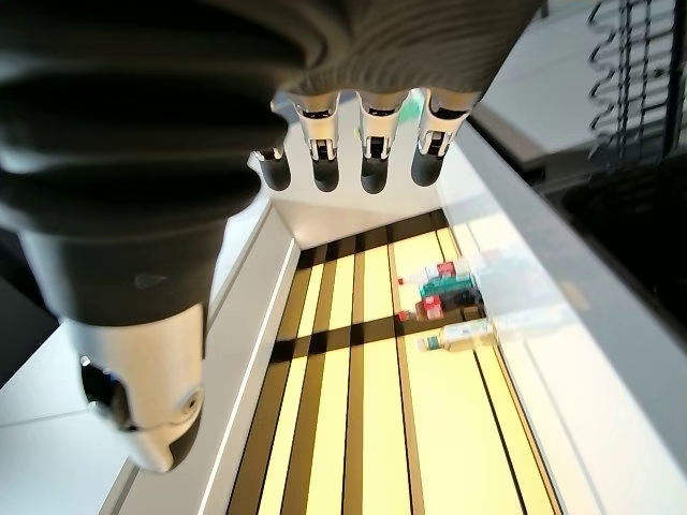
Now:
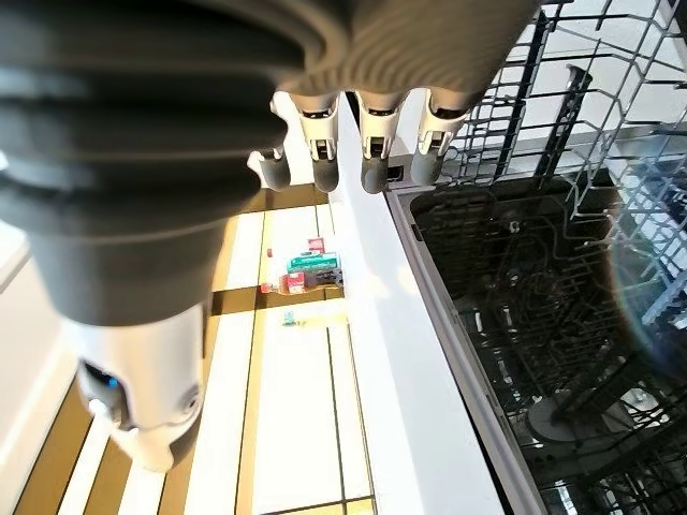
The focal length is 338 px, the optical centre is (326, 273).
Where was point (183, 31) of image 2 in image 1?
on the gripper
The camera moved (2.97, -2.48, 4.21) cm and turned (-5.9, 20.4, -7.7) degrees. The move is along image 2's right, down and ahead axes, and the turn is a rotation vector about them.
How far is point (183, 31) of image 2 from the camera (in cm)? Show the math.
Same point in image 1: it moves with the camera, so can't triangulate
Depth ≈ 4.3 cm
